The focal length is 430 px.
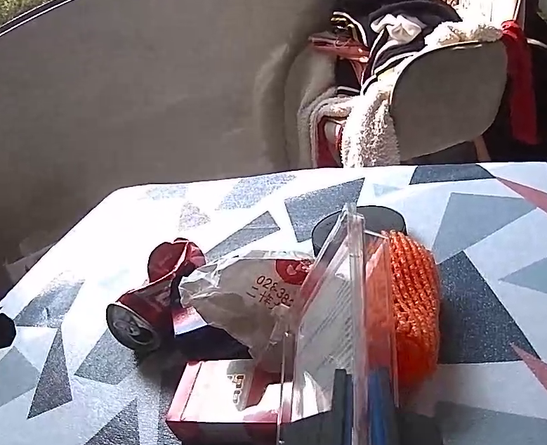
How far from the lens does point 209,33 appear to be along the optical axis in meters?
1.200

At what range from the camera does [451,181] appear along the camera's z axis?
0.498m

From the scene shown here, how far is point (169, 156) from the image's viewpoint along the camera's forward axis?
131.9 cm

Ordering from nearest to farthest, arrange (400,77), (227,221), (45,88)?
(227,221) < (400,77) < (45,88)

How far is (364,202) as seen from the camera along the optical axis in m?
0.501

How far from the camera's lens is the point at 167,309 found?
0.333m

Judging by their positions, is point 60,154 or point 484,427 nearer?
point 484,427

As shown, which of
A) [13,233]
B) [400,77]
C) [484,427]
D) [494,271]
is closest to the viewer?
[484,427]

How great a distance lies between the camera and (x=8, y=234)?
1240mm

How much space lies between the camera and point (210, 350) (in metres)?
0.310

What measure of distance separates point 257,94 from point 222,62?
15.3 centimetres

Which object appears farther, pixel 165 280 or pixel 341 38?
pixel 341 38

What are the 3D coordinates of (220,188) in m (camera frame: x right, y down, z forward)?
(-0.083, -0.054, 0.667)

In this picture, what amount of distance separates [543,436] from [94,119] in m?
1.315

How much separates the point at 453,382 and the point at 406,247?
0.334 ft

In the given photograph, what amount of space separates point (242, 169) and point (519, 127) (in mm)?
839

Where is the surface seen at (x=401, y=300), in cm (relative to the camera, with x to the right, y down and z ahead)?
(7.9, 4.8, 25.4)

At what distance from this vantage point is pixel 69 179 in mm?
1253

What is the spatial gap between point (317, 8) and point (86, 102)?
2.446 ft

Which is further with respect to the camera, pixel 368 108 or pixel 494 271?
pixel 368 108

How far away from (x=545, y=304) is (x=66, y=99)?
50.88 inches

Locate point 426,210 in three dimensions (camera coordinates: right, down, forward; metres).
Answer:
(0.165, -0.015, 0.449)

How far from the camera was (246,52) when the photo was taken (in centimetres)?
125.1
